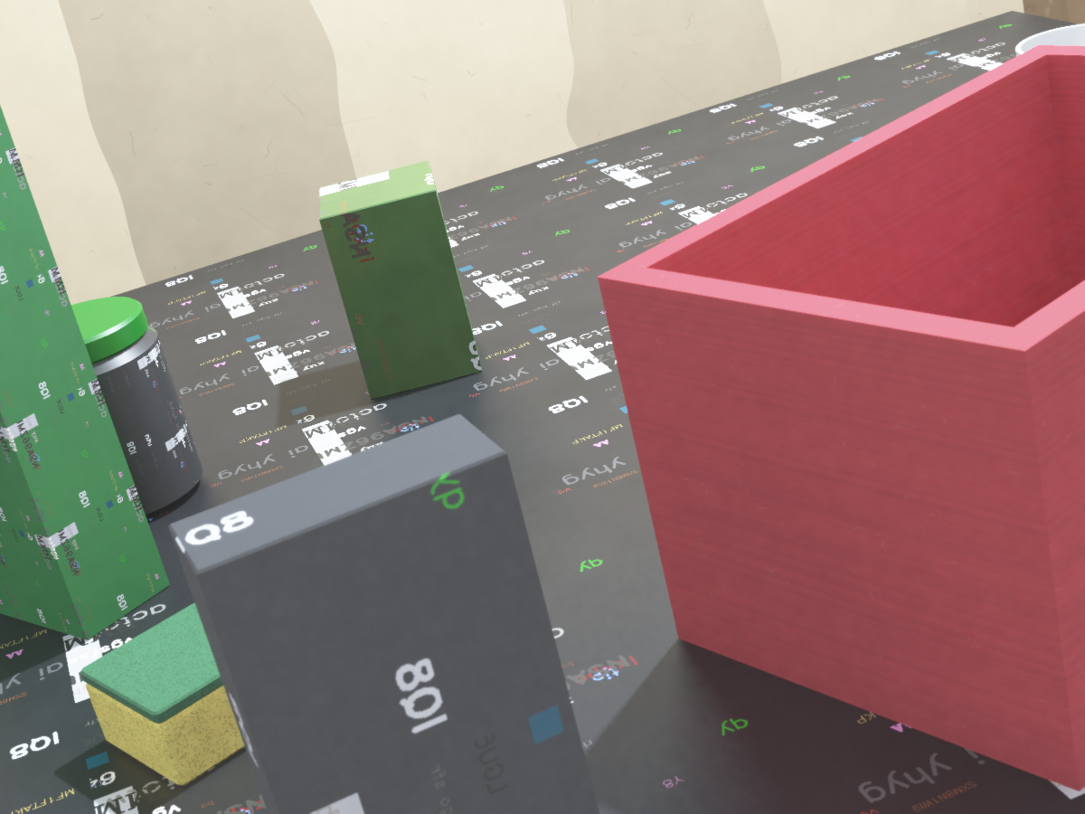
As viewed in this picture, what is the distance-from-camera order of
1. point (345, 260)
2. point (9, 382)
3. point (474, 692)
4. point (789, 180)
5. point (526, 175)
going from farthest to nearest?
point (526, 175), point (345, 260), point (9, 382), point (789, 180), point (474, 692)

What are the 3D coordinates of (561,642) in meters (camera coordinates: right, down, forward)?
(0.008, 0.105, 0.785)

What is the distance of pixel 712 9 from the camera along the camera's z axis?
1.515m

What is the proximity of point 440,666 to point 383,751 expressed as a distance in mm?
30

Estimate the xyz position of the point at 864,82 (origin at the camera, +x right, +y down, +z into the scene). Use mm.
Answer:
(274, -276, 1502)

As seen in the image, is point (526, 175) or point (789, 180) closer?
point (789, 180)

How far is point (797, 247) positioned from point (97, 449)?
36.5 cm

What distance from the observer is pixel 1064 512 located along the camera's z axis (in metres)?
0.580

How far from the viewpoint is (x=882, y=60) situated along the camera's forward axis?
1.555 meters

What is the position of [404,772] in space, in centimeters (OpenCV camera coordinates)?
(-4.1, 10.9, 52.4)

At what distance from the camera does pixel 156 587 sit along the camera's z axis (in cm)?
91.6

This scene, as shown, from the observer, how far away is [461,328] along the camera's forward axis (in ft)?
3.559

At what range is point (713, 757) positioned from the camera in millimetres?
682

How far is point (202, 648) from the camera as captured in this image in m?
0.772

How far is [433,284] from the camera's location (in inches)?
42.20

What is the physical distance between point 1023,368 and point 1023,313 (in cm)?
32.7

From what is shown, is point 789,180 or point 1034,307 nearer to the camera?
point 789,180

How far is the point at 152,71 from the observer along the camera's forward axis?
54.32 inches

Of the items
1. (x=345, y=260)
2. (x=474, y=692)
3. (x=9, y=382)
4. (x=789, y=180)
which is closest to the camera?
(x=474, y=692)

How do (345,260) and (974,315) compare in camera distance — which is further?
(345,260)

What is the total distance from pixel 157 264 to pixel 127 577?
57.3cm

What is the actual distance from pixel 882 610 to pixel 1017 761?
0.071 m

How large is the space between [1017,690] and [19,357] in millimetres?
487
